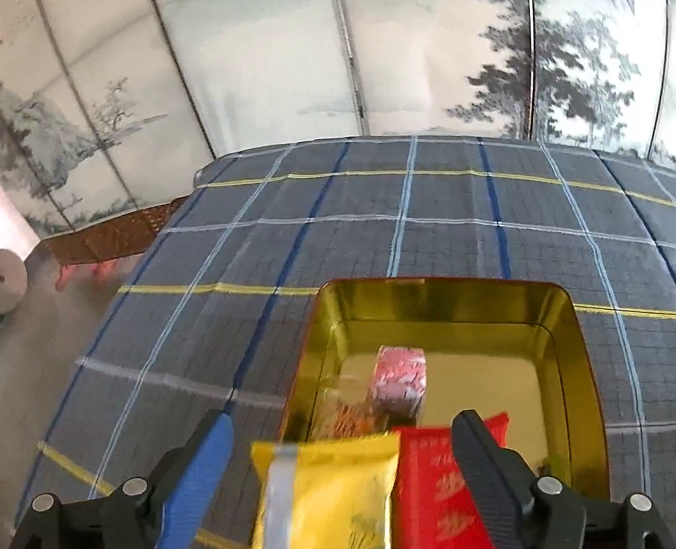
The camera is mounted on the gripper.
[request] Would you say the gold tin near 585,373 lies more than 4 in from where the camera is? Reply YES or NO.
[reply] YES
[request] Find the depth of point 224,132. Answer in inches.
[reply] 40.5 in
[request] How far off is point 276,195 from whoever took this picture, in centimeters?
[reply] 45.5 cm
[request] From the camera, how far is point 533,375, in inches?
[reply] 8.4 in
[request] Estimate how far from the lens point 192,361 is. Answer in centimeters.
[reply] 27.9 cm
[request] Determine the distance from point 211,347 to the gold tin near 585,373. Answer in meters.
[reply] 0.285 m
